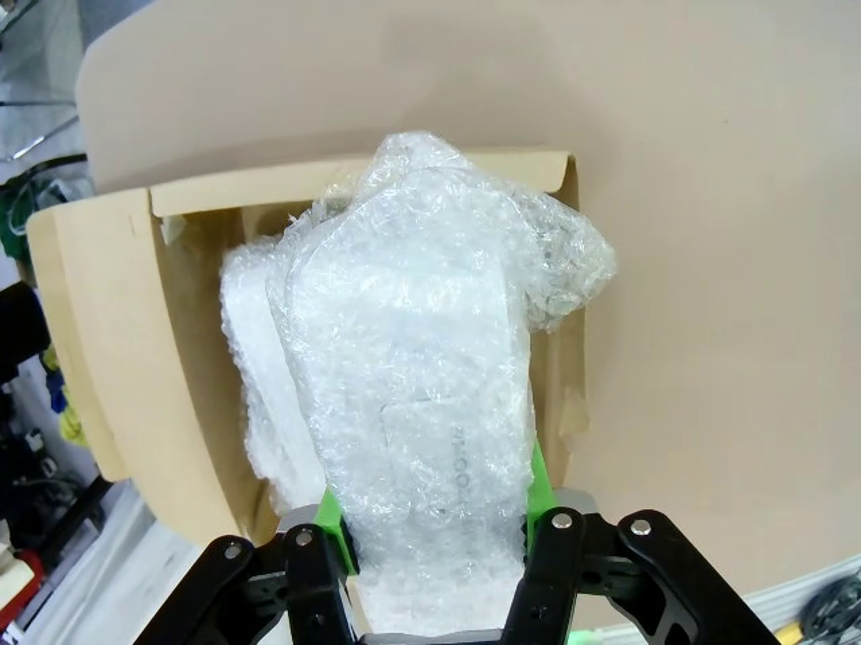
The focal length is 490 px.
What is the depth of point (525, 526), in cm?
11.4
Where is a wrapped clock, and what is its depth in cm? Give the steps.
Position in the image: (416, 363)
Opposite edges: (282, 343), (533, 419)
Size in the image = sqrt((533 - 282)^2 + (419 - 343)^2) = 262 px
True size: about 5.9 cm
Depth = focal length * true size / size in the image = 490 * 5.9 / 262 = 11.0 cm
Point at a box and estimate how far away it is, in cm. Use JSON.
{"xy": [113, 323], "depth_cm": 24.4}
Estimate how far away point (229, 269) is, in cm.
21.4
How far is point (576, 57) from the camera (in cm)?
22.5
